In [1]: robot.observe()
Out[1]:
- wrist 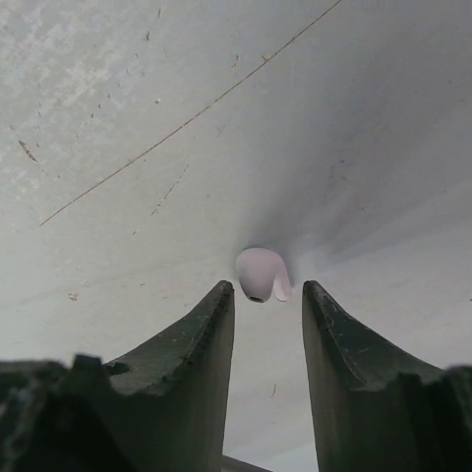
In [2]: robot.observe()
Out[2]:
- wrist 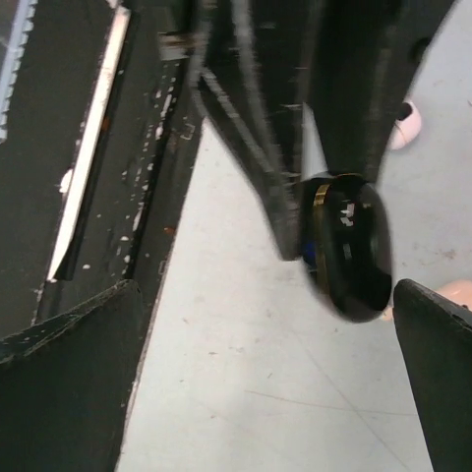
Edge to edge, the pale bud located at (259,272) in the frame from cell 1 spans 1.8 centimeters.
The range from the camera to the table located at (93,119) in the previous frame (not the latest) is 10.7 centimeters.
